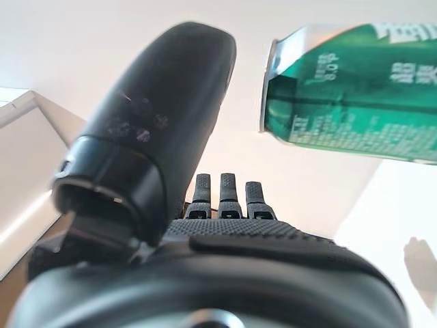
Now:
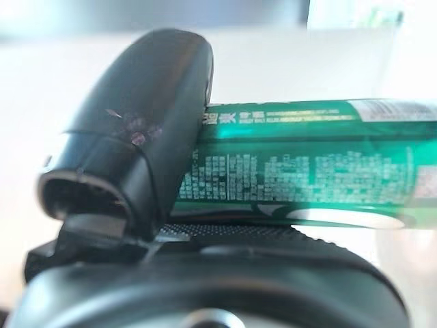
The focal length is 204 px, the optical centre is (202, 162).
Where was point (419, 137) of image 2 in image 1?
out of view
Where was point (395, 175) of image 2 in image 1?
out of view
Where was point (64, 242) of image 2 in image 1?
on the gripper
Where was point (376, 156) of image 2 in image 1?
out of view
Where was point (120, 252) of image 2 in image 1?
on the gripper
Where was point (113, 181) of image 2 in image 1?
on the gripper
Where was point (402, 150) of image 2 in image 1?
out of view
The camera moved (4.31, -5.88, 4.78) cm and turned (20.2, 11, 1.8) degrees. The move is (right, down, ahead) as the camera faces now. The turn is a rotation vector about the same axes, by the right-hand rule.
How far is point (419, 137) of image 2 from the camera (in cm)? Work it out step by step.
Match in image 1: out of view, so can't triangulate
Estimated depth ≈ 7.2 cm
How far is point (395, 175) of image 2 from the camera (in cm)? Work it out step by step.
Match in image 1: out of view, so can't triangulate
Estimated depth ≈ 7.3 cm
